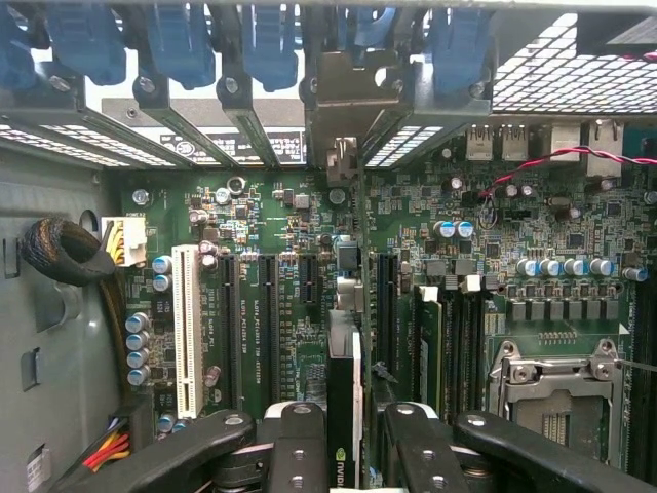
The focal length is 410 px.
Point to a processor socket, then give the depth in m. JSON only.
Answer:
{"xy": [559, 395], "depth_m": 0.219}

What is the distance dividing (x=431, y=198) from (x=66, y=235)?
0.548 ft

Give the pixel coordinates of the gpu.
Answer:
[343, 355]

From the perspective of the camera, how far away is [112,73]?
91mm

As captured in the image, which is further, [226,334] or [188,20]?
[226,334]

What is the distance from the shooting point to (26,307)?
0.483 ft

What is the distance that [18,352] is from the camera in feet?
0.47

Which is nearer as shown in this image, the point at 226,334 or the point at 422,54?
the point at 422,54

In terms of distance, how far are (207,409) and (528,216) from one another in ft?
0.64

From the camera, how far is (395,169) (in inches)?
8.16

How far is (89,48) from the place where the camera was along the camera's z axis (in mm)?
85

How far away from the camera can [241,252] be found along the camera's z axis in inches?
8.23

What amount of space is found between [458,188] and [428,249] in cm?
3.5

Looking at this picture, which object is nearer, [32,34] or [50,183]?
[32,34]

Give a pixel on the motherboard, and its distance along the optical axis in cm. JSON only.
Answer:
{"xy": [277, 257], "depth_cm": 20.9}

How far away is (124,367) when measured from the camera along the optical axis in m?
0.20

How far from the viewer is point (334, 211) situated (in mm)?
210

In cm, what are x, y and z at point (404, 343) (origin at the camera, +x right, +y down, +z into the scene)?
(4.1, 4.9, 21.5)

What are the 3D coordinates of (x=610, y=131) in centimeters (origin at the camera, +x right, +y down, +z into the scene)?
(13.0, -5.5, 18.3)

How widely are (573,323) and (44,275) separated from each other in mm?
250
